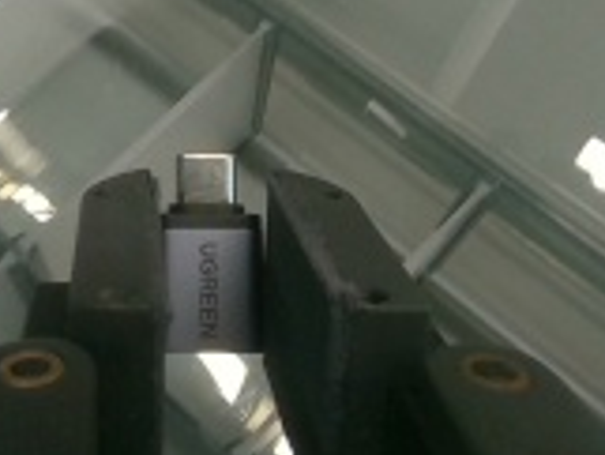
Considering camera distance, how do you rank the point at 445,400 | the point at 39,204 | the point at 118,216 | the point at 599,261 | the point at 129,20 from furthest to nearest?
1. the point at 129,20
2. the point at 39,204
3. the point at 599,261
4. the point at 118,216
5. the point at 445,400

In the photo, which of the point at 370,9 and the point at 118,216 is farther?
the point at 370,9

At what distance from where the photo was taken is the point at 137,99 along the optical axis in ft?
0.62

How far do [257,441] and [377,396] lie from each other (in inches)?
3.53

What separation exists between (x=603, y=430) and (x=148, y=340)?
38 millimetres

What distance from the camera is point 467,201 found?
0.473 ft

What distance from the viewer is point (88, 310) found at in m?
0.07

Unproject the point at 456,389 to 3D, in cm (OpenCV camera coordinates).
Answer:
(1.2, 1.3, 7.2)

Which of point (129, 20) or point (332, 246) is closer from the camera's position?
point (332, 246)

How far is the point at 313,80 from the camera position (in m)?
0.16

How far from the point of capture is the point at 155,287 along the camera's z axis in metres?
0.08

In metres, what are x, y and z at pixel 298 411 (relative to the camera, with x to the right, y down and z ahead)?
(-0.001, 0.019, 0.085)

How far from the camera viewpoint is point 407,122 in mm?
152

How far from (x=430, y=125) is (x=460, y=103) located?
0.173 feet

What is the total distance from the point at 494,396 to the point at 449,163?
8.3 centimetres

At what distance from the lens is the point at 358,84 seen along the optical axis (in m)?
0.15

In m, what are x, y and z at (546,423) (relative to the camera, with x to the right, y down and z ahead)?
(0.018, 0.015, 0.069)

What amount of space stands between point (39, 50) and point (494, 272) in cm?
11.2

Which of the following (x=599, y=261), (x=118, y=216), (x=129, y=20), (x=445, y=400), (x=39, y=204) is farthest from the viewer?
(x=129, y=20)

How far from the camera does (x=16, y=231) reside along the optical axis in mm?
172

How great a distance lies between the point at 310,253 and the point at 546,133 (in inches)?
5.15

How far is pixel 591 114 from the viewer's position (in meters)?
0.20

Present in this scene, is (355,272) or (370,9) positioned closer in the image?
(355,272)
